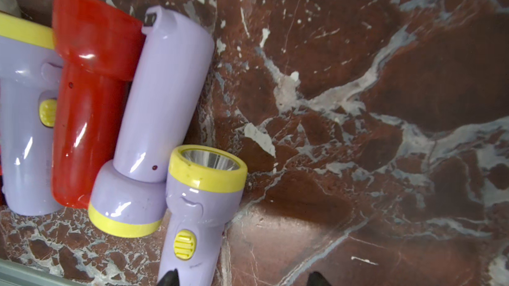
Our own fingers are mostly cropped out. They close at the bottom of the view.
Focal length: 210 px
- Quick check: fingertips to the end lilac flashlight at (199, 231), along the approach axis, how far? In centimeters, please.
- 2.6 cm
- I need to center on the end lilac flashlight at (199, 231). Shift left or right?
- left
